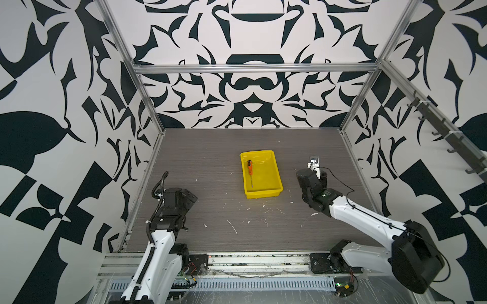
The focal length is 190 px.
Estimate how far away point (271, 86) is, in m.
1.058
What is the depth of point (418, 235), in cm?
42.7
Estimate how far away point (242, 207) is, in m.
0.908
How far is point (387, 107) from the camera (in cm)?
90.7
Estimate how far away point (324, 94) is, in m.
1.092
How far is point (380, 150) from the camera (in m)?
0.946
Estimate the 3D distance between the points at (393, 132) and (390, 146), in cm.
6.3
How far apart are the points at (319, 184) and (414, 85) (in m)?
0.574
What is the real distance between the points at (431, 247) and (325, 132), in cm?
88.4
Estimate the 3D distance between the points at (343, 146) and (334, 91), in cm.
33.9
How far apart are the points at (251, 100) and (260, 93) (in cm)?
6.2
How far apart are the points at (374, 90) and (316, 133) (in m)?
0.378
